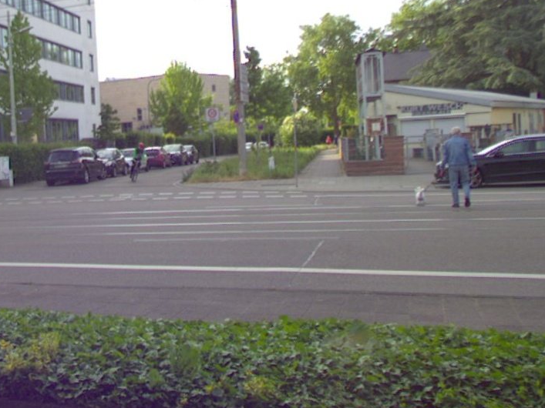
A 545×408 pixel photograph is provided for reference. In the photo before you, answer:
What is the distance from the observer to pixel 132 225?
16.7 m

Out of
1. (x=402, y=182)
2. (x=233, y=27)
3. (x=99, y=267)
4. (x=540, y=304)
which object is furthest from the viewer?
(x=233, y=27)

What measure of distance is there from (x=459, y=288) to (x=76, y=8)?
207ft

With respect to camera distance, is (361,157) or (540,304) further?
(361,157)

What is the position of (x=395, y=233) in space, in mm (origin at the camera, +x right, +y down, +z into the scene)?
(1953, 458, 13843)

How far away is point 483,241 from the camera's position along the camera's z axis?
12.7 m

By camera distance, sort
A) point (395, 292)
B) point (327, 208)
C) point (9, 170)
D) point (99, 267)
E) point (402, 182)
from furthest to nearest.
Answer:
point (9, 170)
point (402, 182)
point (327, 208)
point (99, 267)
point (395, 292)

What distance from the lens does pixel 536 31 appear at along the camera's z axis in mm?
73919

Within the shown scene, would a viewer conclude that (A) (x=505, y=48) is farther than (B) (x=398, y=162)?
Yes

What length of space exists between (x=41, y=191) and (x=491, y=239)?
2286 centimetres

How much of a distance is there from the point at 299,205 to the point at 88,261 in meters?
9.59

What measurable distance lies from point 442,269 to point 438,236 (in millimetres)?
2895

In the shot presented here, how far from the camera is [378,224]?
15402mm

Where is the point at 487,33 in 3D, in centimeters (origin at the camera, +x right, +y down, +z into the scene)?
(1830, -1482, 7401)

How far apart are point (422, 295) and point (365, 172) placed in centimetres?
2173

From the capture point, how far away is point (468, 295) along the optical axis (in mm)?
8545

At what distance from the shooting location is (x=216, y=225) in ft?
53.2

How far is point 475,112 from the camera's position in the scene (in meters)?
44.2

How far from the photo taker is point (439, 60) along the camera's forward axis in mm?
80447

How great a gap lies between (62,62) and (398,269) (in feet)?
185

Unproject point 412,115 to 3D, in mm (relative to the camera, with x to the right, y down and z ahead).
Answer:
(7375, -4880, 45725)

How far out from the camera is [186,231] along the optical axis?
600 inches

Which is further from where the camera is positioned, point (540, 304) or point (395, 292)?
point (395, 292)
